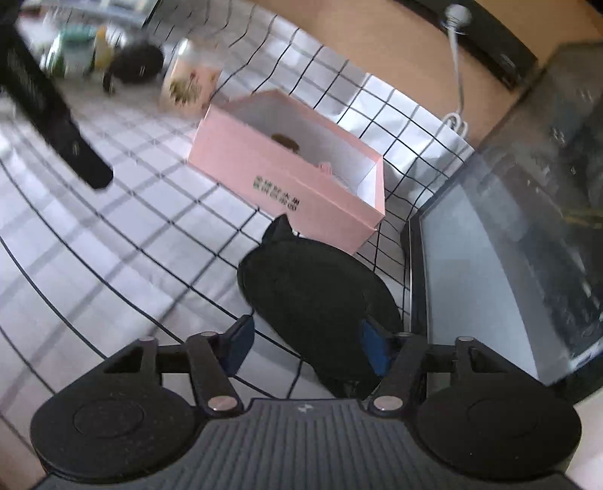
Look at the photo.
1. When you look at this picture and think about how far things are from the camera, which would you say is nearer, the spot at x=226, y=56 or the spot at x=542, y=206?
the spot at x=542, y=206
2. Say how far the spot at x=226, y=56 is from the spot at x=542, y=206.
15.1 inches
3. Depth check: which is nearer the camera, the spot at x=237, y=267 or the spot at x=391, y=192?
the spot at x=237, y=267
4. between the spot at x=179, y=296 and the spot at x=370, y=417 which is further from camera
the spot at x=179, y=296
5. dist the spot at x=391, y=192 to the spot at x=179, y=296?
14.5 inches
6. please estimate depth for the spot at x=402, y=367
2.7 inches
7. What is the distance between the spot at x=237, y=267 and the spot at x=370, y=417, measured point to point?
6.9 inches
